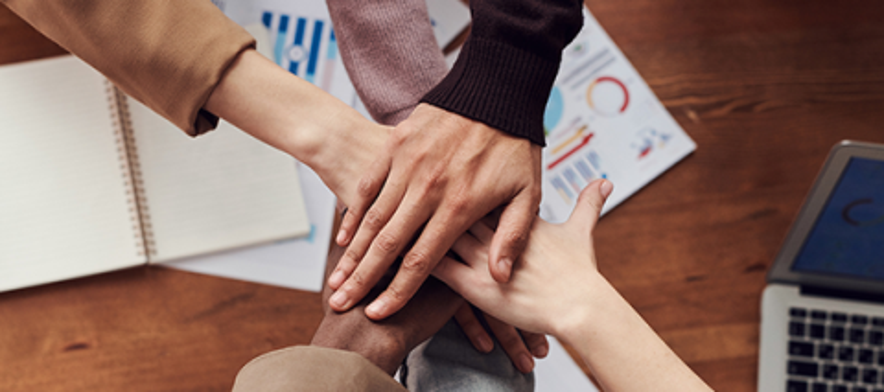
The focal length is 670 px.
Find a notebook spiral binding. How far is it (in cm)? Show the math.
Location: (131, 172)
Edges: (109, 81), (150, 258)
Span in pixels = sqrt((150 - 109)^2 + (258 - 81)^2) = 182 px
Actual span ≈ 17.7 cm
Depth = focal length * actual span / span in pixels = 670 * 17.7 / 182 = 65.2 cm
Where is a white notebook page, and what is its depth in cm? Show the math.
Location: (214, 188)
Edges: (139, 159), (308, 225)
Span in pixels = sqrt((308 - 139)^2 + (225 - 159)^2) = 181 px
Actual span ≈ 18.0 cm
Depth = focal length * actual span / span in pixels = 670 * 18.0 / 181 = 66.6 cm
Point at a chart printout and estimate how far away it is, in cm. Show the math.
Location: (603, 126)
Edges: (593, 17), (603, 212)
Span in pixels = sqrt((603 - 593)^2 + (212 - 17)^2) = 195 px
Actual span ≈ 20.7 cm
Depth = focal length * actual span / span in pixels = 670 * 20.7 / 195 = 71.1 cm
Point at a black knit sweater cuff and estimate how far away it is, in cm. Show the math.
Location: (498, 89)
Edges: (442, 80), (547, 98)
Span in pixels = sqrt((547 - 442)^2 + (98 - 80)^2) = 107 px
Actual span ≈ 8.4 cm
Depth = focal length * actual span / span in pixels = 670 * 8.4 / 107 = 52.6 cm
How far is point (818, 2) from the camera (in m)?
0.721
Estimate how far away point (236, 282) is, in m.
0.660
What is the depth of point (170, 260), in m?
0.650
